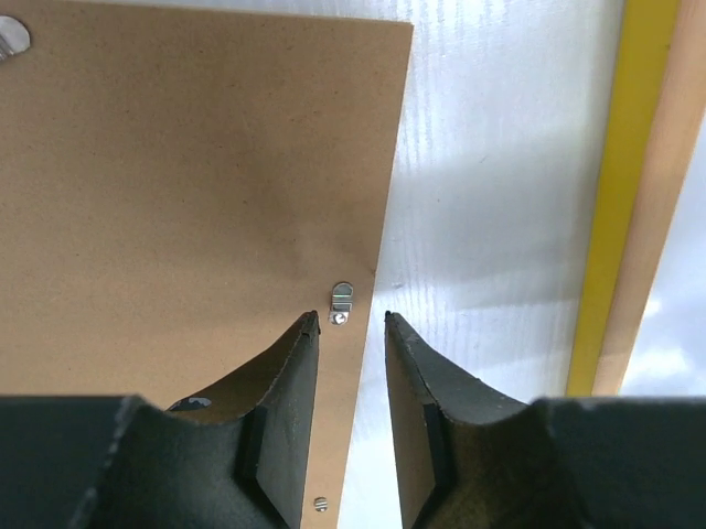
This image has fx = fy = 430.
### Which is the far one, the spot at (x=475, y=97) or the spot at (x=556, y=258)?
the spot at (x=556, y=258)

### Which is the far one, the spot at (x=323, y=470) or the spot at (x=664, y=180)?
the spot at (x=323, y=470)

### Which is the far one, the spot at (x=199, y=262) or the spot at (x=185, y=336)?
the spot at (x=185, y=336)

